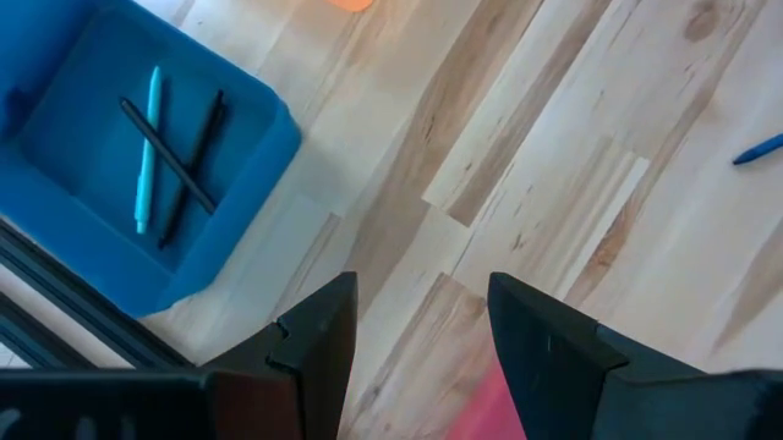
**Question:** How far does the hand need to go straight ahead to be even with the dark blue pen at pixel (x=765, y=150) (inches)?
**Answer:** The gripper's remaining advance to be level with the dark blue pen at pixel (x=765, y=150) is 7.3 inches.

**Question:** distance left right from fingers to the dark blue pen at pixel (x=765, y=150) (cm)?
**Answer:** The TCP must translate sideways to align with the dark blue pen at pixel (x=765, y=150), by 25.4 centimeters right.

